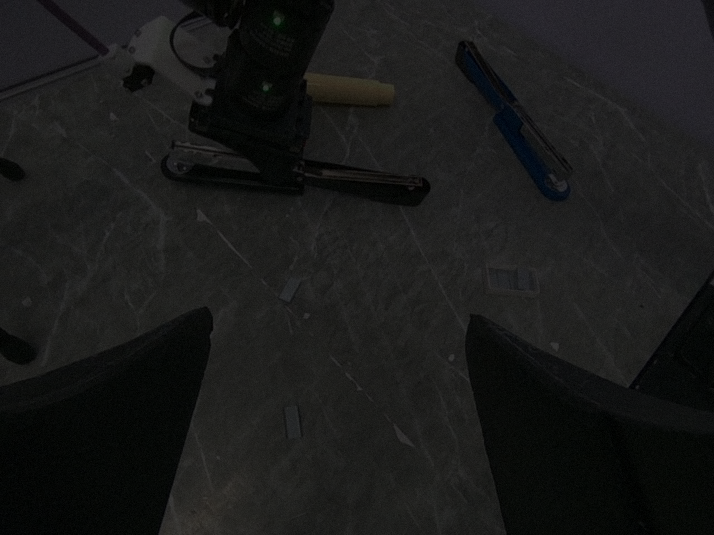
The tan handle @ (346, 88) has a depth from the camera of 555 mm.
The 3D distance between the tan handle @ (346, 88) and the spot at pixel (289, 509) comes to 474 mm.
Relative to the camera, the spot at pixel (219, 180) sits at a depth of 467 mm.
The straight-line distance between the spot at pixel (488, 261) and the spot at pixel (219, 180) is 302 mm.
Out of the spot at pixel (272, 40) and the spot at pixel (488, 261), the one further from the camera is the spot at pixel (488, 261).
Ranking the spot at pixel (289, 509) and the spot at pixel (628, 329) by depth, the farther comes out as the spot at pixel (628, 329).
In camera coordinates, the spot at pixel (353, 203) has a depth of 493 mm.
